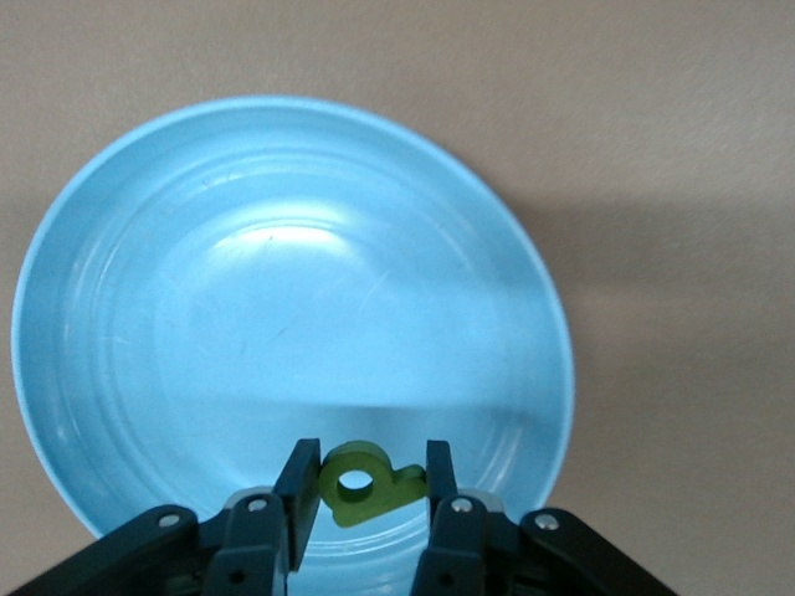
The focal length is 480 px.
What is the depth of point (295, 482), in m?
0.132
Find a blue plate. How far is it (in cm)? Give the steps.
Location: (250, 250)
Opposite edges: (13, 322), (560, 303)
Size in pixels = sqrt((560 - 13)^2 + (322 - 303)^2) = 547 px
Actual size: about 18.8 cm
Depth = focal length * actual size / size in pixels = 480 * 18.8 / 547 = 16.5 cm
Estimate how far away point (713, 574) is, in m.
0.202
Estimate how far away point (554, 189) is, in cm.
17.2
